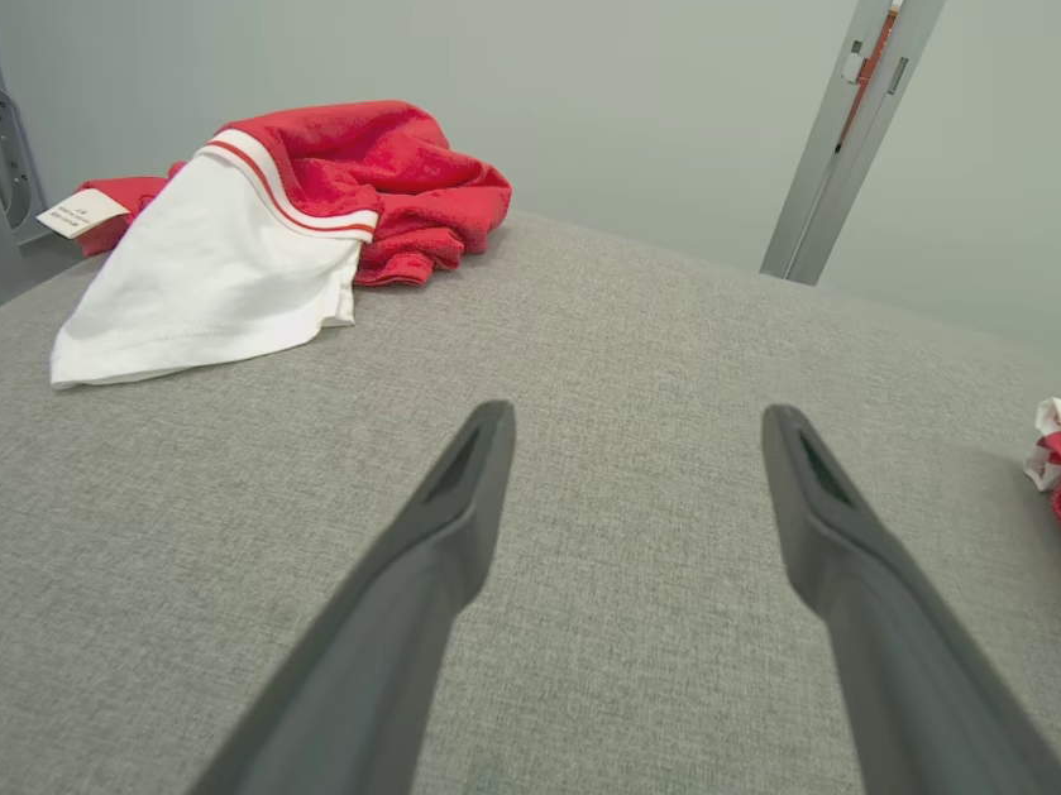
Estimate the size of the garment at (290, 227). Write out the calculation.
Real span ≈ 21.6 cm
Edges: (98, 276), (500, 175)
Span in the image = √((500 - 98)² + (276 - 175)²) = 414 px
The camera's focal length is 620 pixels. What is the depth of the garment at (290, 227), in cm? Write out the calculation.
Depth = focal length · real span / span in the image = 620 · 21.6 / 414 = 32.3 cm
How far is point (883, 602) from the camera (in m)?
0.069
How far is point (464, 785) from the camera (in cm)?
15.4
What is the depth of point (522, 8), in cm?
63.1
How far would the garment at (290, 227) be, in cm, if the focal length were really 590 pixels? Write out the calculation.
Depth = focal length · real span / span in the image = 590 · 21.6 / 414 = 30.8 cm
